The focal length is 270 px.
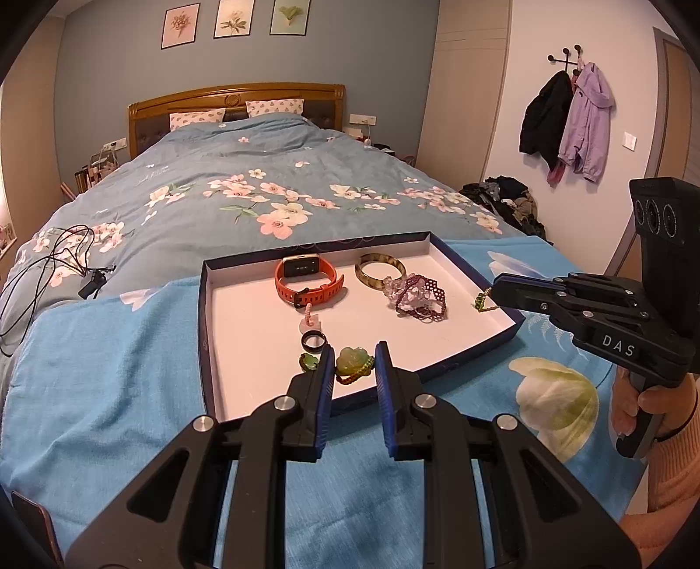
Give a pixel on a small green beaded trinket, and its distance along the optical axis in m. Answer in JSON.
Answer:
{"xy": [481, 301], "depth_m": 0.180}

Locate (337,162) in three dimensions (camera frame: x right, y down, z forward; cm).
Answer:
(-6.6, -52.0, 109.2)

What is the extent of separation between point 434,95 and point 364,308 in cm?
260.6

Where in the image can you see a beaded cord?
(354,378)

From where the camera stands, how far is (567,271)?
0.401m

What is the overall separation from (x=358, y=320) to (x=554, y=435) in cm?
22.6

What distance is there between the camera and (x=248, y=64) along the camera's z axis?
1.456 metres

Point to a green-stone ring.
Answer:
(309, 361)

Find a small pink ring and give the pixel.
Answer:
[308, 319]

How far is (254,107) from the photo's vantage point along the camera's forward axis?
5.146 ft

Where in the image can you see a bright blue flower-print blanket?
(110, 372)

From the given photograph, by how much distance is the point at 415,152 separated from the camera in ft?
8.185

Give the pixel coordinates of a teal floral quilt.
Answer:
[271,193]

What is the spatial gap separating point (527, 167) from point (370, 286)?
1.780 m

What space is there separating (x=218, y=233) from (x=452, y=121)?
226.8 cm

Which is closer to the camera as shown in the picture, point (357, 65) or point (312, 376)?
point (312, 376)

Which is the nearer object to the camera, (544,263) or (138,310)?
(138,310)

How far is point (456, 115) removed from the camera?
1.870 metres

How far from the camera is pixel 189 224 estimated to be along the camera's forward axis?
0.452 m

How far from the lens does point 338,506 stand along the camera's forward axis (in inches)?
4.94

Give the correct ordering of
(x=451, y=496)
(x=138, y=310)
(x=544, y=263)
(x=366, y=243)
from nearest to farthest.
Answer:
(x=451, y=496) → (x=138, y=310) → (x=366, y=243) → (x=544, y=263)

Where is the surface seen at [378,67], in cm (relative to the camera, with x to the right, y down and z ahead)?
(22.2, -188.1, 180.3)

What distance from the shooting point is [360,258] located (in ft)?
1.075
